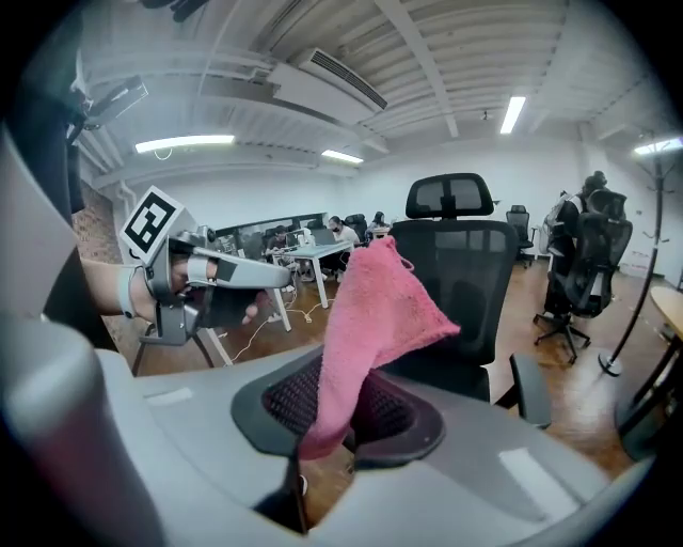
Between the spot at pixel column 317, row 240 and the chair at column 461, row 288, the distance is 195.6 centimeters.
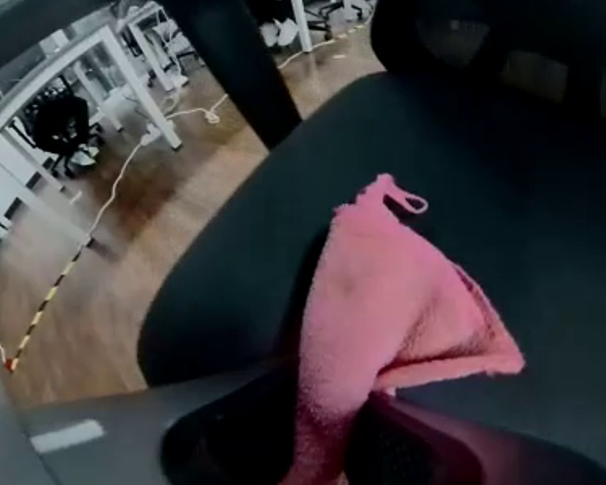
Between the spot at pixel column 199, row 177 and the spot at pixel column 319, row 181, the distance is 103.3 centimeters.
